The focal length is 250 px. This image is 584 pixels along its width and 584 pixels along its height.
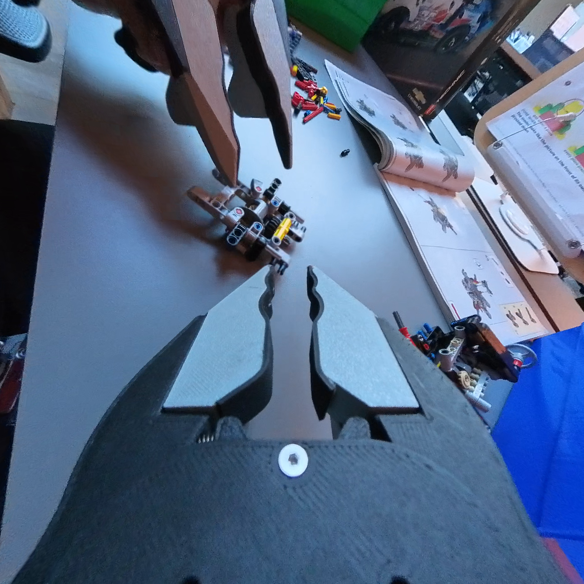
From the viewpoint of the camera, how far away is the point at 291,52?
384 mm

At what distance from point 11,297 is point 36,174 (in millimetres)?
123

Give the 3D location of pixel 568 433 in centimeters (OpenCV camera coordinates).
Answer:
(19.5, 9.9, 17.2)

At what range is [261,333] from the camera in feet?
0.283

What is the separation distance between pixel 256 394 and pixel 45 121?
1.409m

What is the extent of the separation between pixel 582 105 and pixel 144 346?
634mm

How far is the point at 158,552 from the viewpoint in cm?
3.9

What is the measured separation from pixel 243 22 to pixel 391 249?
0.224m

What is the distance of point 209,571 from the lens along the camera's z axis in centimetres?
3.7

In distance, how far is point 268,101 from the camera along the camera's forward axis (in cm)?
18.2

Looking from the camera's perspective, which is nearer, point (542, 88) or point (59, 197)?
point (59, 197)

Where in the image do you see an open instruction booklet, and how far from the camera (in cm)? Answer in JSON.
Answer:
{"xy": [442, 205], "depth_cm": 37.3}

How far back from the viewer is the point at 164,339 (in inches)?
5.55

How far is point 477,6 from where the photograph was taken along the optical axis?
0.423 metres

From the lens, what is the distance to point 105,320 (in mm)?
133

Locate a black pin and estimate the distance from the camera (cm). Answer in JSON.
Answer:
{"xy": [345, 152], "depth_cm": 32.2}

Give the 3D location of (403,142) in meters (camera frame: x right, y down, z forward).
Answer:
(0.151, -0.203, 0.333)

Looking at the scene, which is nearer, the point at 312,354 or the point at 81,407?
the point at 312,354

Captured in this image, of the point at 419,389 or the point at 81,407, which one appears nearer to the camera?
the point at 419,389

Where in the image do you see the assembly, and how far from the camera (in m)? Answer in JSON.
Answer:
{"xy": [249, 221], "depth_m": 0.186}
